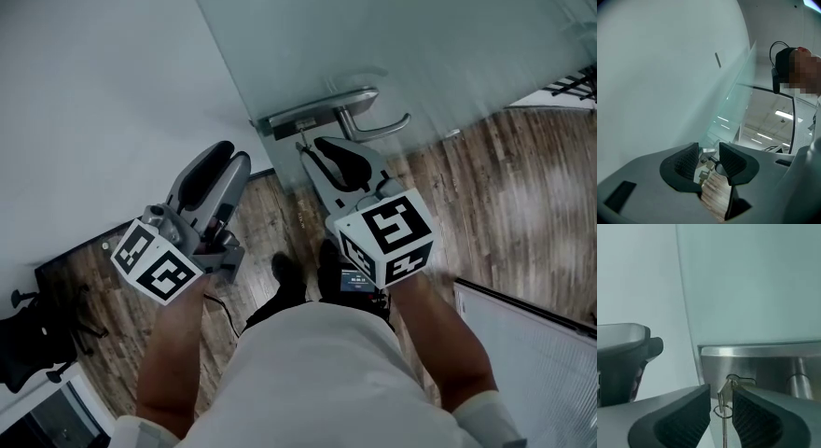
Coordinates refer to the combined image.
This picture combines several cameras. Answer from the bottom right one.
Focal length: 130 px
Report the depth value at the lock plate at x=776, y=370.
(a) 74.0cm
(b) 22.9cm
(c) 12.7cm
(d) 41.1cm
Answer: c
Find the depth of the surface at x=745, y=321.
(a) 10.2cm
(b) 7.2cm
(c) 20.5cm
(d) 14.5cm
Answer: d
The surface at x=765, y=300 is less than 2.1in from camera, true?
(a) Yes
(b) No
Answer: b
